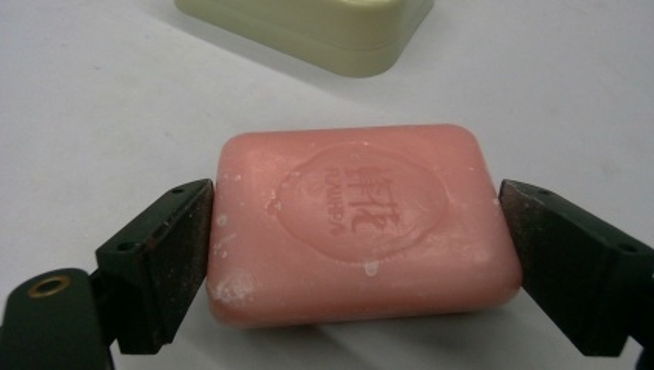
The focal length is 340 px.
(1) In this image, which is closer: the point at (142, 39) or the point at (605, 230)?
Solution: the point at (605, 230)
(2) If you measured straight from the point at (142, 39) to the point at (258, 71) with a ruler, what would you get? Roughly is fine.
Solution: approximately 6 cm
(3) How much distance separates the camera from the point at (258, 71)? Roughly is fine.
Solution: approximately 15 cm
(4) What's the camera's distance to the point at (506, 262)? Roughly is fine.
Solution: approximately 7 cm
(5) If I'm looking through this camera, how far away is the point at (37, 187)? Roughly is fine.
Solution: approximately 12 cm
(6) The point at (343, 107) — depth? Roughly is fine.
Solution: approximately 14 cm
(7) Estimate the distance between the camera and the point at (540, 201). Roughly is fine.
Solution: approximately 7 cm
